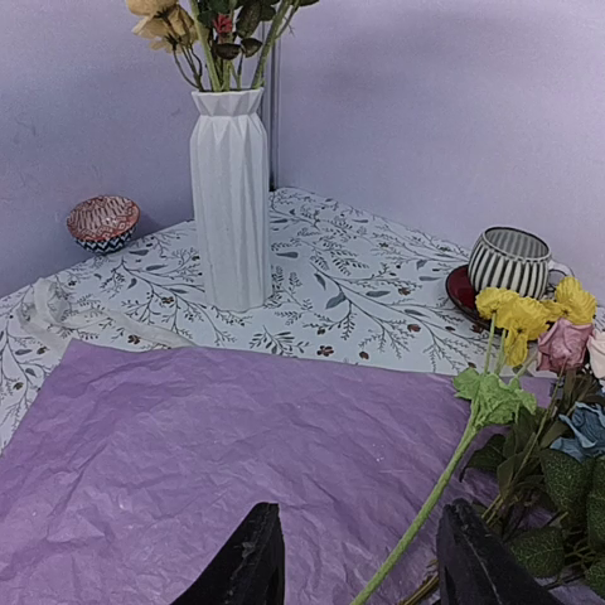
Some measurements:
Q: Does the white vase at <228, 141> stretch wider than 6 in? Write 1 for yes and 0 for no.
A: 0
Q: For the white vase at <228, 141> and the grey striped mug at <511, 259>, which is farther from the camera?
A: the grey striped mug
Q: At what distance from the camera does the stem at <472, 431> appear?
A: 12.3 in
